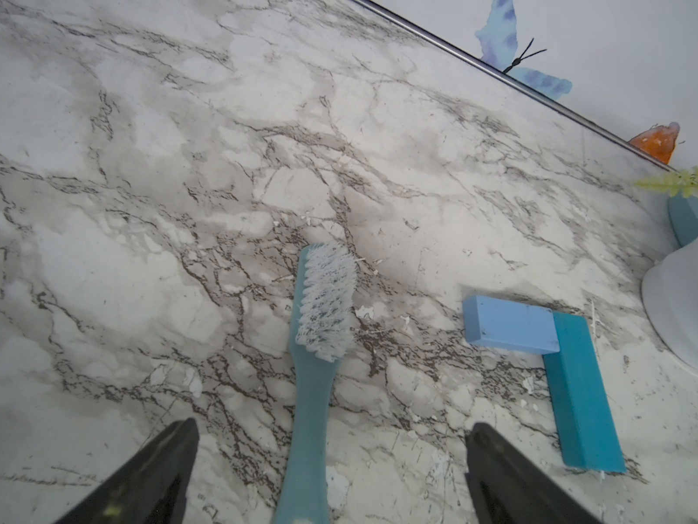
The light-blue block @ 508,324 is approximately 3cm in width.
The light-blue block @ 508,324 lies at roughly 20cm from the camera.
